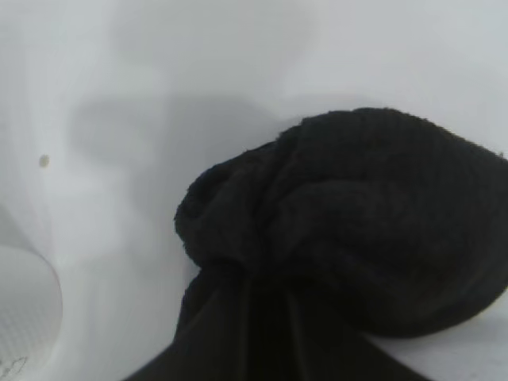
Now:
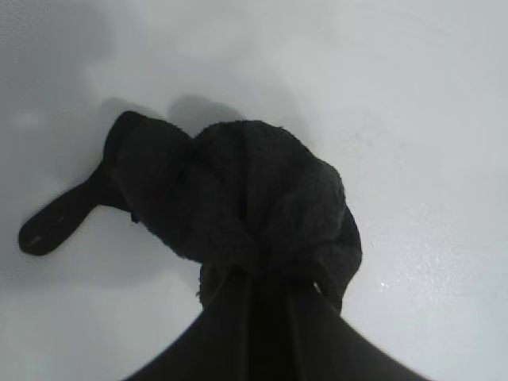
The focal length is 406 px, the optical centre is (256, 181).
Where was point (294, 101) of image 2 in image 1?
out of view
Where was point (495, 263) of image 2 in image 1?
out of view
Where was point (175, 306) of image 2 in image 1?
out of view
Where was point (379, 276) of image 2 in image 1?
out of view
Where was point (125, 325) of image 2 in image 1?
out of view
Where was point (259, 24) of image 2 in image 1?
out of view
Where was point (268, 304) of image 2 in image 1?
on the gripper
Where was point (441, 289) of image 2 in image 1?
out of view
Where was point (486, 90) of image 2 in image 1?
out of view
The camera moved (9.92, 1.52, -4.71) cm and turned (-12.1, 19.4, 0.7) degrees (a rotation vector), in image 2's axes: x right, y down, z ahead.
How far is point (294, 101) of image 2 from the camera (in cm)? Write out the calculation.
Match in image 1: out of view, so can't triangulate
Depth ≈ 20.8 cm
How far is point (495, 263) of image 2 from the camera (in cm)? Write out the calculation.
Match in image 1: out of view, so can't triangulate
Depth ≈ 21.5 cm
